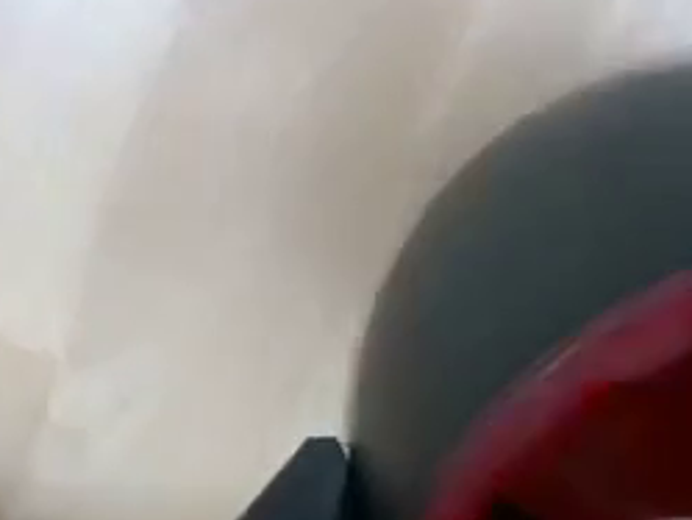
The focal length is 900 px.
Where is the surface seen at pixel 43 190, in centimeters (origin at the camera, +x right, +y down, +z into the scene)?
(-5.8, -1.3, 16.8)

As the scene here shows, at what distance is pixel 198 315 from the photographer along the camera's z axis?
0.176 m

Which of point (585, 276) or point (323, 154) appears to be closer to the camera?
point (585, 276)

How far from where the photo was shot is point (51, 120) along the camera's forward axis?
16.5 centimetres

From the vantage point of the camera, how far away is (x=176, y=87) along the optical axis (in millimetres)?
164

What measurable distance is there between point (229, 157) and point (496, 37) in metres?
0.052

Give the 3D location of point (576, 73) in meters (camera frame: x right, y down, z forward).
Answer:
(0.041, -0.033, 0.167)

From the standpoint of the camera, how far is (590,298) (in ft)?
0.250

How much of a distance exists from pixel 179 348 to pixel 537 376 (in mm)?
117

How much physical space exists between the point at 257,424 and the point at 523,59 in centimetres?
8.7

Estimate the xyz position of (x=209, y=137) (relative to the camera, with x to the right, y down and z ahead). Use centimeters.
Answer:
(-2.6, -2.2, 16.7)

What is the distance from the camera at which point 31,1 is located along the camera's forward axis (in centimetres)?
15.9

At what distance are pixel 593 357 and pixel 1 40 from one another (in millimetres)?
131

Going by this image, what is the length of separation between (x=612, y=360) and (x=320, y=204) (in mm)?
106

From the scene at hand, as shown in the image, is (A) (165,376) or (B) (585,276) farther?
(A) (165,376)

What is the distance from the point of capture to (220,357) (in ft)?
0.586

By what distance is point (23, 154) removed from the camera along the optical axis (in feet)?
0.544

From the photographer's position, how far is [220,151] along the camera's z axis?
168 millimetres

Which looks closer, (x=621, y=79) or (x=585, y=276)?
(x=585, y=276)

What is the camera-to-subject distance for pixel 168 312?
0.176 m

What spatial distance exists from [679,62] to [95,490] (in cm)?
14.1
